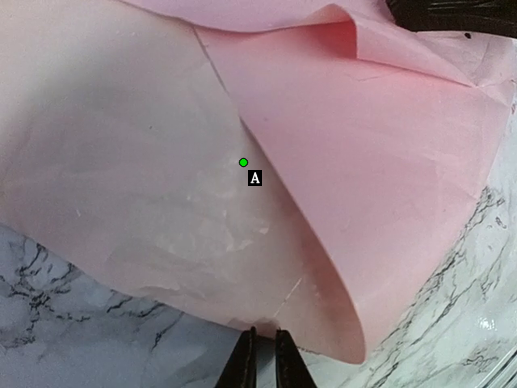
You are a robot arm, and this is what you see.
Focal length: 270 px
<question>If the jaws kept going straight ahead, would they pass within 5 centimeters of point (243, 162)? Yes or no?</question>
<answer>No</answer>
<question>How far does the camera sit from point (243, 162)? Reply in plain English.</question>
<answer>Approximately 9.2 centimeters.</answer>
